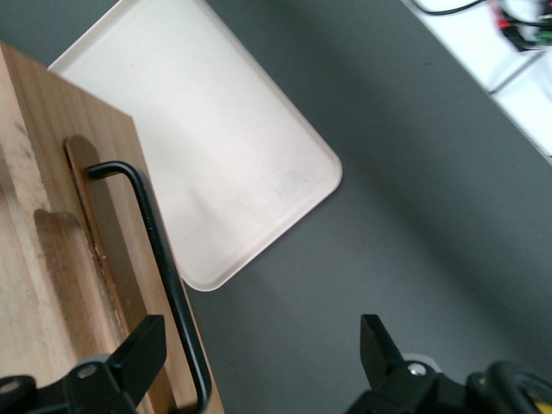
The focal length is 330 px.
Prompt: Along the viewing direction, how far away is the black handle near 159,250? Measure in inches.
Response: 7.7 in.

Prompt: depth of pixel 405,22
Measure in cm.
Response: 44.4 cm.

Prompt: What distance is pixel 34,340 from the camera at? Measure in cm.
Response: 22.8 cm.

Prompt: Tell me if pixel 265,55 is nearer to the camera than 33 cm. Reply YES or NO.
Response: NO.

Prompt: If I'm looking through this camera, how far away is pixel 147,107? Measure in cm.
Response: 46.0 cm.

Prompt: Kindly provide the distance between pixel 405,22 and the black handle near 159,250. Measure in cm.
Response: 44.1 cm.

